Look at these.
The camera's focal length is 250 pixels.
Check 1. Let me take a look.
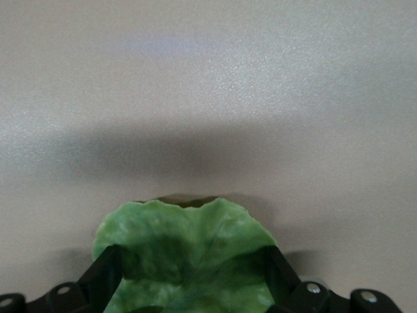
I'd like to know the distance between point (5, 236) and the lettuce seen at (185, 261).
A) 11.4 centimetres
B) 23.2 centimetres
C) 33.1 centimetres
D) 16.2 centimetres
A

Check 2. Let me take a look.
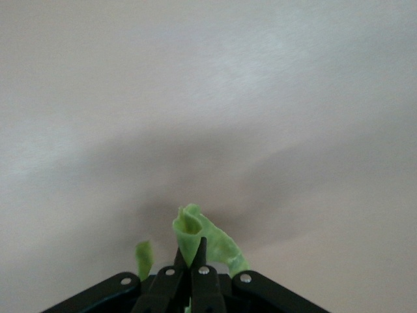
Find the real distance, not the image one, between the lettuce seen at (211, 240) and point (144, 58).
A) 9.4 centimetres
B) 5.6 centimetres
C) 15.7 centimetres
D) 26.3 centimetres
C

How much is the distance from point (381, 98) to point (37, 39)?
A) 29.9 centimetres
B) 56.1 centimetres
A

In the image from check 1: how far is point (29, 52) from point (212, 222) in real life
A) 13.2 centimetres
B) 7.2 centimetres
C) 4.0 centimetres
A

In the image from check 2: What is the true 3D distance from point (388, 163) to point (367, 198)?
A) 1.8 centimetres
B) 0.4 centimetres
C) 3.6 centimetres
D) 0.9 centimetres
C

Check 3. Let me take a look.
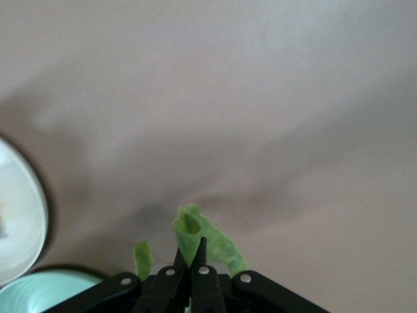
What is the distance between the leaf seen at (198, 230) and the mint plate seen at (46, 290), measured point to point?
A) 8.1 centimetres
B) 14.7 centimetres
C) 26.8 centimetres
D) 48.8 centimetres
C

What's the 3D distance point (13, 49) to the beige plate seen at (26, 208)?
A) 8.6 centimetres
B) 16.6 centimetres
B

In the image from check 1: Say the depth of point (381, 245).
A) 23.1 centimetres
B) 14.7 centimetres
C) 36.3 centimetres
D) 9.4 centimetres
B

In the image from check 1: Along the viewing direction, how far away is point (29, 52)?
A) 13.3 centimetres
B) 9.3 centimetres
A

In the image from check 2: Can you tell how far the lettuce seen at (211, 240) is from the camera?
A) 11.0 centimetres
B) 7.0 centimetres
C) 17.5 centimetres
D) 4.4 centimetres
C

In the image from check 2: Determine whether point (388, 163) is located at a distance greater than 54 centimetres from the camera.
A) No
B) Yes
A

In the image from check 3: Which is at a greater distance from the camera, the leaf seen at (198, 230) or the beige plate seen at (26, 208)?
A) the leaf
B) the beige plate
B

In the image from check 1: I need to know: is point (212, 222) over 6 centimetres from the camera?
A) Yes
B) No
A

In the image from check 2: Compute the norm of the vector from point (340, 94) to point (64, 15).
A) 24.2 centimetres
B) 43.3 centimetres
A

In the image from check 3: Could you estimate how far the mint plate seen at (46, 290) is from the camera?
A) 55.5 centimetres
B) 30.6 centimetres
B

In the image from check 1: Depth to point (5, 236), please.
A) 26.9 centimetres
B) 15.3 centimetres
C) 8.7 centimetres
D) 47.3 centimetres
B

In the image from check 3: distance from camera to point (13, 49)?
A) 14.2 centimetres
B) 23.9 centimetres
B

